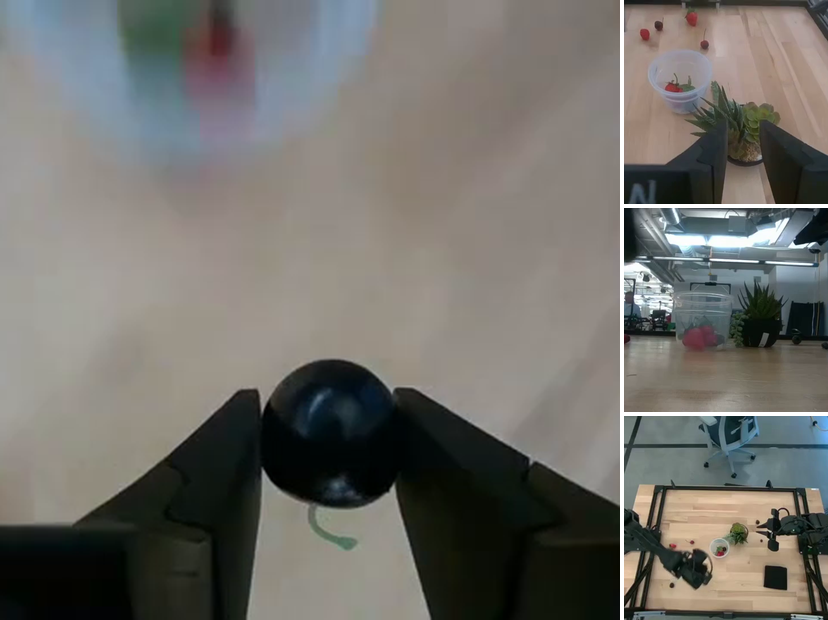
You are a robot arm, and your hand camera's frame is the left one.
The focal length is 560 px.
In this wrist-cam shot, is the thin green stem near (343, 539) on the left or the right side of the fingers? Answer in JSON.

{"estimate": "right"}

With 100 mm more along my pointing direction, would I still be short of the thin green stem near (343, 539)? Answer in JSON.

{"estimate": false}

